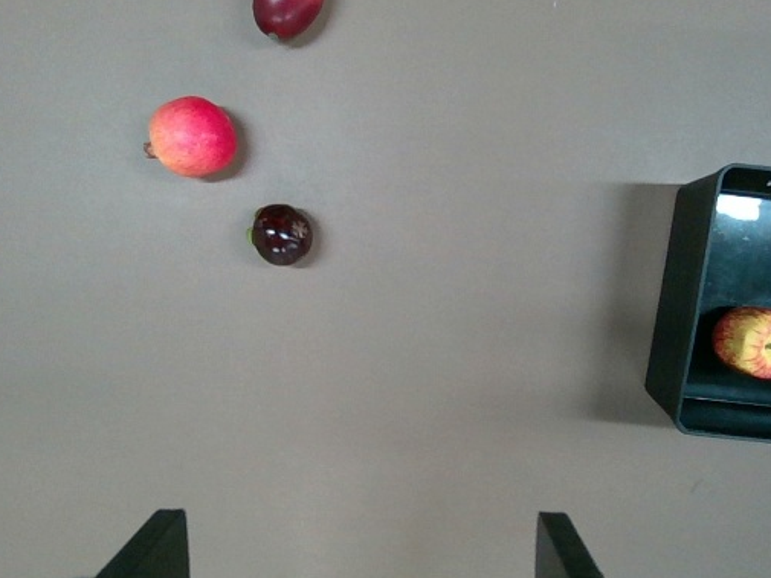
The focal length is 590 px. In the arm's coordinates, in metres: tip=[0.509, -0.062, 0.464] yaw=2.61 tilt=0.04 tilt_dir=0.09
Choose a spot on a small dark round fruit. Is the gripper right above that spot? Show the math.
Small dark round fruit: at (280, 232)
Going straight down, the gripper lands at: (405, 327)
Offset right in the image ≈ -0.118 m
Offset up in the image ≈ 0.101 m
Image right, in the arm's axes = (cos(yaw), sin(yaw)) = (cos(2.61), sin(2.61)) = (-0.862, 0.507)
Image up, in the arm's axes = (-sin(yaw), cos(yaw)) = (-0.507, -0.862)
Move = offset right · image right + offset up · image up = -0.118 · (-0.862, 0.507) + 0.101 · (-0.507, -0.862) = (0.051, -0.147) m
New position = tip + move = (0.509, -0.062) + (0.051, -0.147) = (0.560, -0.209) m
Length of the move = √(0.051² + (-0.147)²) = 0.156 m
Lined up (within 0.02 m)? 0.156 ≥ 0.02, so no
